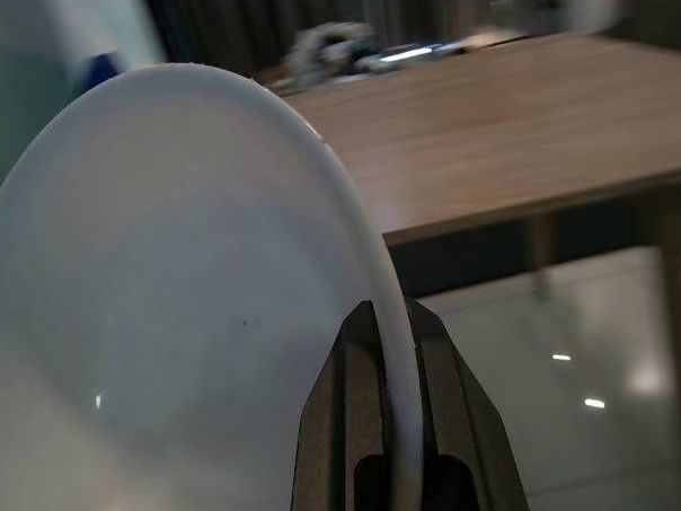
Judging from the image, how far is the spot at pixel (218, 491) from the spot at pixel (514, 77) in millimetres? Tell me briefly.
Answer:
About 810 millimetres.
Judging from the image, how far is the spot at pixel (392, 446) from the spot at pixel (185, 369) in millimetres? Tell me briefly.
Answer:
About 84 millimetres.
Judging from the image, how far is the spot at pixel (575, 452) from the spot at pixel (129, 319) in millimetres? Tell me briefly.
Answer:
About 911 millimetres.
